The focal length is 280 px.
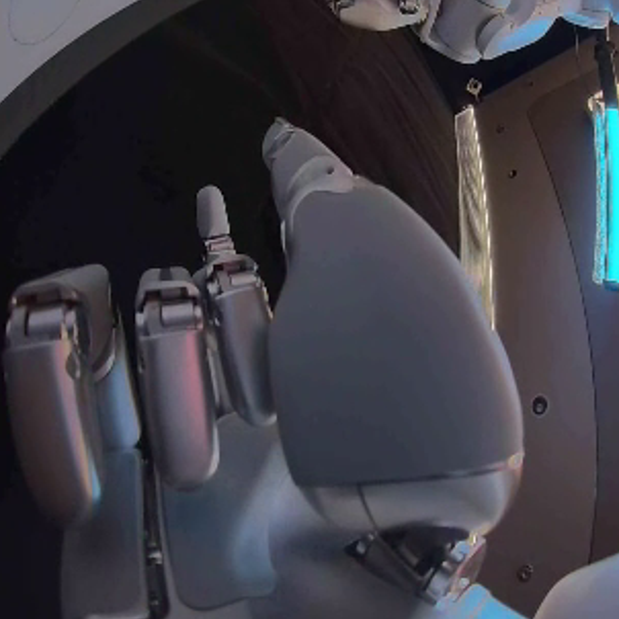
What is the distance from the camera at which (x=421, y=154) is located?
1559mm

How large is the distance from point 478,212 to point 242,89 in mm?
1942

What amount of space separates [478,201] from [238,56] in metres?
2.01

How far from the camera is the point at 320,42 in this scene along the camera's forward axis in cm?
93.3

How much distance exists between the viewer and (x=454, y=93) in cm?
228.5

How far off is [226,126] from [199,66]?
0.15 meters

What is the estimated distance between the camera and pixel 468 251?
1809 mm

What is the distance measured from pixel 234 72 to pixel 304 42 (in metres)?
0.44

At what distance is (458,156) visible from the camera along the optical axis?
2.24 meters

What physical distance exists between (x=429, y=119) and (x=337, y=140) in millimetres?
1355

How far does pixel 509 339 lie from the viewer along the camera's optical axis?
137.5 centimetres

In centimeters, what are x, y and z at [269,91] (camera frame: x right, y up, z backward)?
(-11.8, 52.6, -71.6)

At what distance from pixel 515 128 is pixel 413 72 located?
3.467 ft

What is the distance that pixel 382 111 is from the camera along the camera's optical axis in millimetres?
1250

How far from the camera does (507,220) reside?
5.408 ft

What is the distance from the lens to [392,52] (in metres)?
1.50

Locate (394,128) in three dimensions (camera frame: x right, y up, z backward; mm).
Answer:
(480, 775, -1327)

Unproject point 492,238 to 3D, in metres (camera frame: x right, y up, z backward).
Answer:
(1.309, 0.346, -1.696)
